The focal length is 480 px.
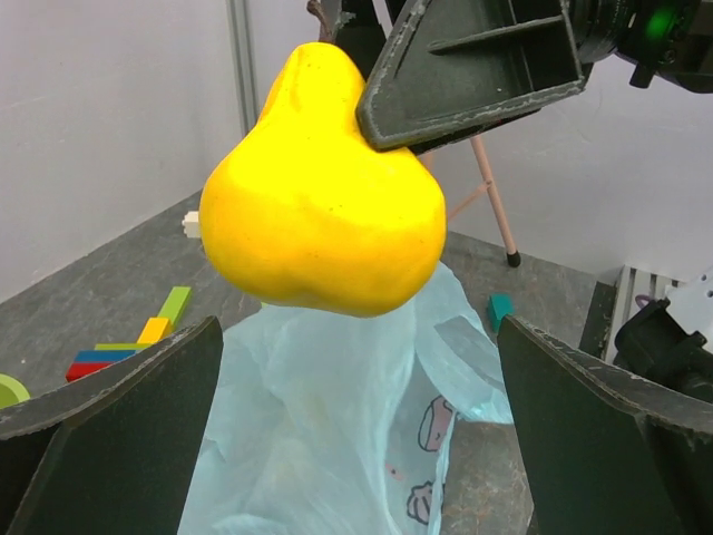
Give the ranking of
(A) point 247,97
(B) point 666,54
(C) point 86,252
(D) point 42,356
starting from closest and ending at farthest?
(B) point 666,54 → (D) point 42,356 → (C) point 86,252 → (A) point 247,97

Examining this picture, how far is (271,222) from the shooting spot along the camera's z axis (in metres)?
0.125

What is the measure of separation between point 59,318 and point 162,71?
1.340 feet

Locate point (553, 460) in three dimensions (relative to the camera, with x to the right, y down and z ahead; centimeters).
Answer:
(4.3, 4.2, 10.3)

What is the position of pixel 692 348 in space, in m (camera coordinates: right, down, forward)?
(0.291, 0.070, 0.408)

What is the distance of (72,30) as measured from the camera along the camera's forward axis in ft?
2.089

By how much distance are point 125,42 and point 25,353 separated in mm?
450

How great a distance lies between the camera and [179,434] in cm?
11.7

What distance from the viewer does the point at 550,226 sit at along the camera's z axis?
0.769 meters

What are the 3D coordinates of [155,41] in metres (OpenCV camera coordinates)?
(-0.309, -0.346, 0.743)

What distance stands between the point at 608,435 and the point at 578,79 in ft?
0.390

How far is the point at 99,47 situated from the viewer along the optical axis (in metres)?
0.672

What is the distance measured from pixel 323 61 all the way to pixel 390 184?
0.152 ft

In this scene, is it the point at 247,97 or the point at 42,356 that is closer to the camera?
the point at 42,356

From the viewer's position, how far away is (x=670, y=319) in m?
0.437

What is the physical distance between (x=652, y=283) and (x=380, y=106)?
0.739 metres

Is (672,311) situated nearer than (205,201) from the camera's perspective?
No

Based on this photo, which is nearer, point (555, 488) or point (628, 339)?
point (555, 488)

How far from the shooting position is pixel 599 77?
62.6 centimetres

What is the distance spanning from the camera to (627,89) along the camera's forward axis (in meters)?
0.617

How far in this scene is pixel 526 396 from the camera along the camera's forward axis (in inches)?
4.79

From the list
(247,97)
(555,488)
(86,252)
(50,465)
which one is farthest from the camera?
(247,97)

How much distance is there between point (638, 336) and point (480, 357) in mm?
159
